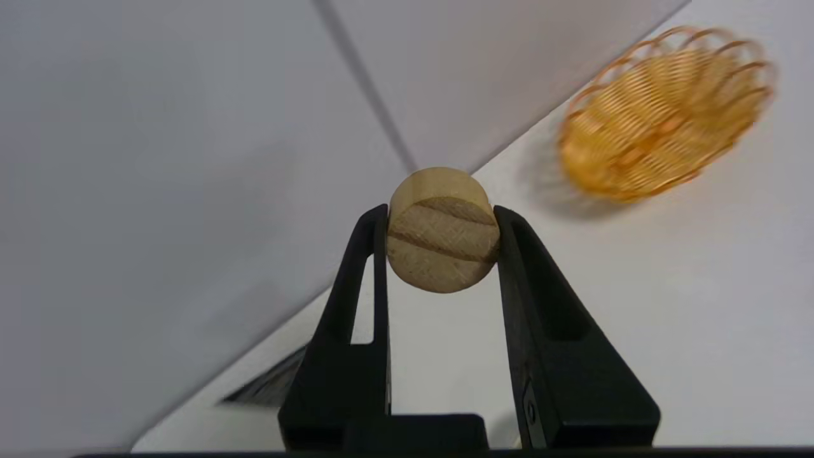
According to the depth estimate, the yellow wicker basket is 13.9 inches from the camera.
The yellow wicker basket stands 1.9 inches high.
